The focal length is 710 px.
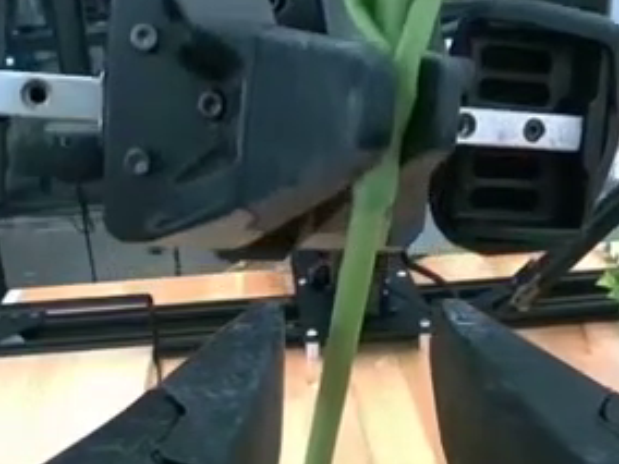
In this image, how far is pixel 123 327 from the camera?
694 millimetres

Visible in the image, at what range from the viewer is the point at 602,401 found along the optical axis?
2.86 inches

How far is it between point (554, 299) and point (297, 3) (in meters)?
0.604

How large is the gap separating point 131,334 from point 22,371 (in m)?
0.299

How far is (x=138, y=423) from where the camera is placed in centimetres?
6.8

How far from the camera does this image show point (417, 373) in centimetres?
63.3

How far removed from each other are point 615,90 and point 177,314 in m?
0.580

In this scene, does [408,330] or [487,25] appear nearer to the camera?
[487,25]

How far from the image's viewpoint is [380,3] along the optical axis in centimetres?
9.3

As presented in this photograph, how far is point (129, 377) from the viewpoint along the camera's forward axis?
1.248 ft

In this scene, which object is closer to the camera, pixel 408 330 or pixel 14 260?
pixel 408 330

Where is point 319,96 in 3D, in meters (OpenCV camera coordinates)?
(0.001, -0.019, 0.100)

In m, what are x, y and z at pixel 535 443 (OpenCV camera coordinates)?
(0.022, 0.020, 0.070)

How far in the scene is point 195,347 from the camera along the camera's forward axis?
0.669 meters

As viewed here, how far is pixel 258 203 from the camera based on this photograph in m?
0.116

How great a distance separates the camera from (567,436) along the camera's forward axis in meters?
0.066

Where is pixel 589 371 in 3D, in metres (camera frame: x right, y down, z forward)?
(0.240, 0.120, 0.621)

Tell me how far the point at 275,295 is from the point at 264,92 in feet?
2.104

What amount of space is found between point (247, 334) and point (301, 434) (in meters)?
0.489

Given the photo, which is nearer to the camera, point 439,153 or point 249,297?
point 439,153

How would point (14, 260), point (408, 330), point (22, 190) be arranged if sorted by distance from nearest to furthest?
point (22, 190) → point (408, 330) → point (14, 260)

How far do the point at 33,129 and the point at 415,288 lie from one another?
595 millimetres

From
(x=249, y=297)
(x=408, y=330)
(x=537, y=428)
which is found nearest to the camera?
(x=537, y=428)
